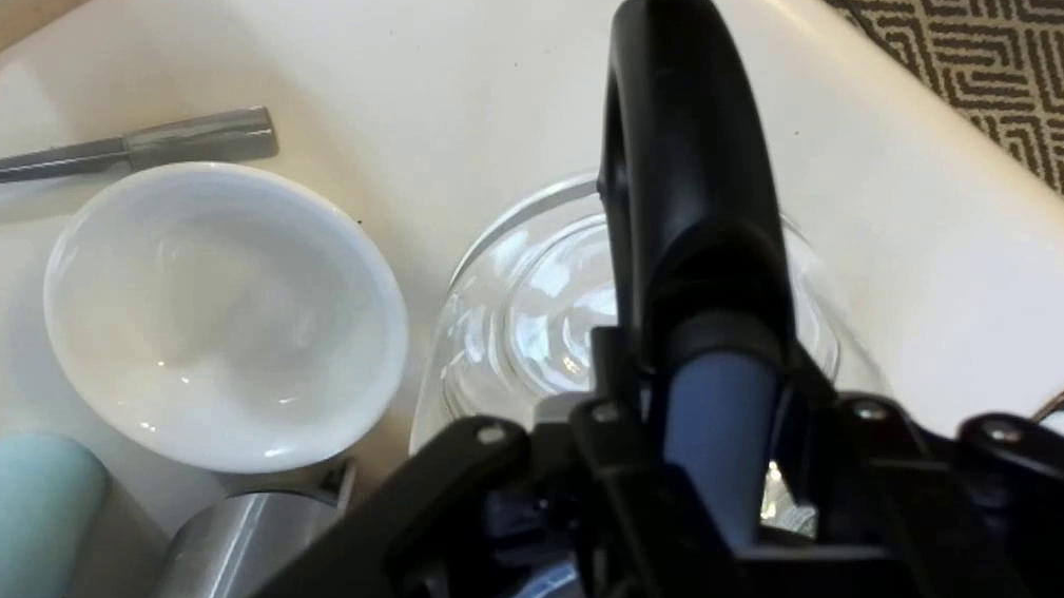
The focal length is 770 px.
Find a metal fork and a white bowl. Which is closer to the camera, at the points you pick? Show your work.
Metal fork: pixel (189, 139), depth ≈ 30.2 cm
White bowl: pixel (226, 324), depth ≈ 33.8 cm
Compare the depths: 30.2 < 33.8
Closer: metal fork
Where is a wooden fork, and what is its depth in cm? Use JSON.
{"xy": [32, 6], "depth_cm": 28.0}
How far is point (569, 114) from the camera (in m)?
0.313
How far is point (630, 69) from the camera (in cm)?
16.5
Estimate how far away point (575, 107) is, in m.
0.311
